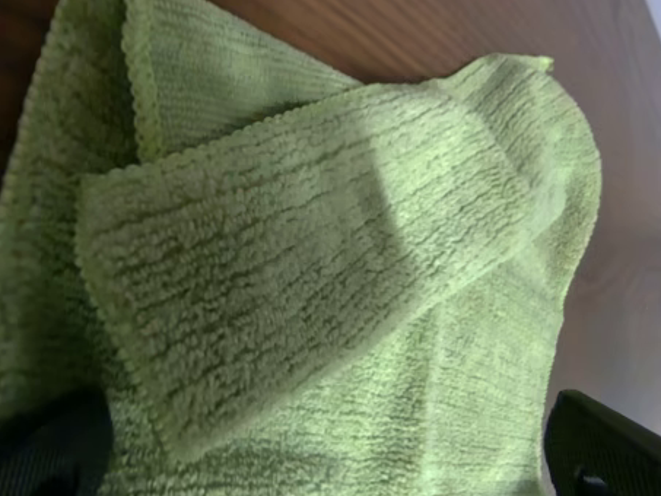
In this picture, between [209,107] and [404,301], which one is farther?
[404,301]

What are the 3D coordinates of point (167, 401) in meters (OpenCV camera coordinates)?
(-0.030, 0.028, 0.086)

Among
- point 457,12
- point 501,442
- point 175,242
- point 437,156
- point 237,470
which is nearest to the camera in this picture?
point 175,242

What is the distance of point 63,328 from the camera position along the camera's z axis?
0.09 metres

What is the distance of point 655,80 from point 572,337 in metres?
0.44

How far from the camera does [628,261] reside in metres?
0.49

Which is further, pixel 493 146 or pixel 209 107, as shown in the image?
pixel 493 146

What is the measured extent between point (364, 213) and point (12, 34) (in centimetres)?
8.7

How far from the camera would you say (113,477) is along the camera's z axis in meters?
0.10

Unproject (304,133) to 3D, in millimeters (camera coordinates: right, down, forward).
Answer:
(-6, -28, 116)

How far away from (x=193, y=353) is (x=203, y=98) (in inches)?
2.21

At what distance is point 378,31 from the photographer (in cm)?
17.2

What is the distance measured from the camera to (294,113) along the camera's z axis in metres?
0.12

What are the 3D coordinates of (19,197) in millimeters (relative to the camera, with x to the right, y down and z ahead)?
(-58, -9, 87)

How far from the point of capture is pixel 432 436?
198mm

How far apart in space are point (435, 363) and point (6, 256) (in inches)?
6.29

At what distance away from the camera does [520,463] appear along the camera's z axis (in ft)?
0.88

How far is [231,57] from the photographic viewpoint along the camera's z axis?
0.11 meters

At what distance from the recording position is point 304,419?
0.14m

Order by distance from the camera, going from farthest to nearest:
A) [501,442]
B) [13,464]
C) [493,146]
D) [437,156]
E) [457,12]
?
[501,442]
[457,12]
[493,146]
[437,156]
[13,464]

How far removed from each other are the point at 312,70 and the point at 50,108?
69 millimetres

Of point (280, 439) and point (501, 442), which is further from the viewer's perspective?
point (501, 442)

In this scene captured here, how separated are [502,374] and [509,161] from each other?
0.12 m
